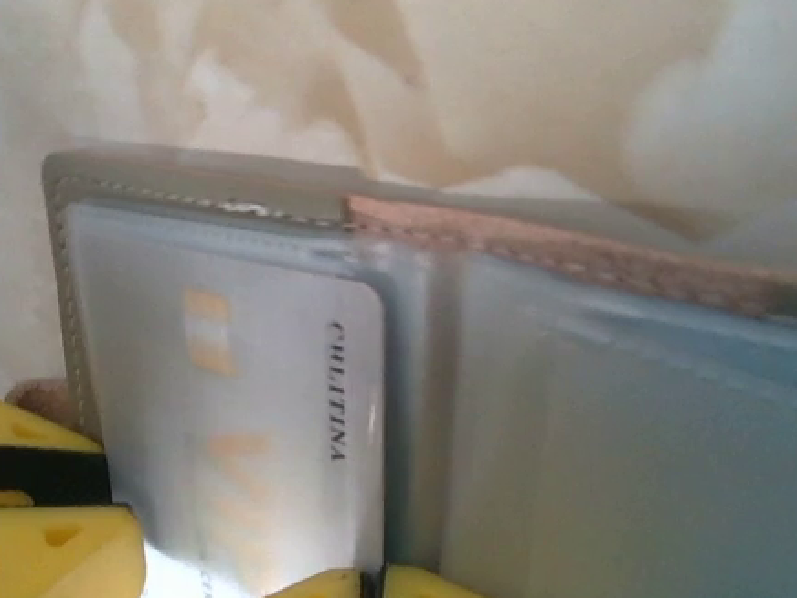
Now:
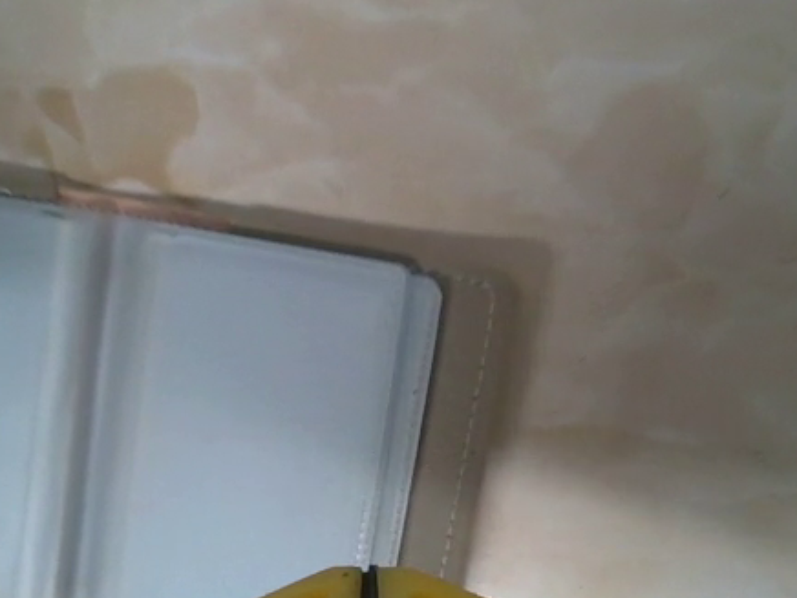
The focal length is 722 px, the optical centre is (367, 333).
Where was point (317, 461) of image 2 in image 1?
out of view
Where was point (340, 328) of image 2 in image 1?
out of view
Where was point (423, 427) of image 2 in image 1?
out of view
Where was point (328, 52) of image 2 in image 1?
out of view
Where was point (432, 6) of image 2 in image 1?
out of view
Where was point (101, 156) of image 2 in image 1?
[464, 118]
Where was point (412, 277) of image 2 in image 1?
out of view
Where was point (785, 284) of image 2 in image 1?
out of view
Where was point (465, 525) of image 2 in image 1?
out of view
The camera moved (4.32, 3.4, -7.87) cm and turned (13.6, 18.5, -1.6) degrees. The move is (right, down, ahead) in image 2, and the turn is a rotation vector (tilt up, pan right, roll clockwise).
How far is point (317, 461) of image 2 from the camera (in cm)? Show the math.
Same point in image 1: out of view, so can't triangulate
Depth by eye ≈ 13.7 cm
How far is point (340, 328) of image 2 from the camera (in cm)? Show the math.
Same point in image 1: out of view, so can't triangulate
Depth by eye ≈ 13.9 cm
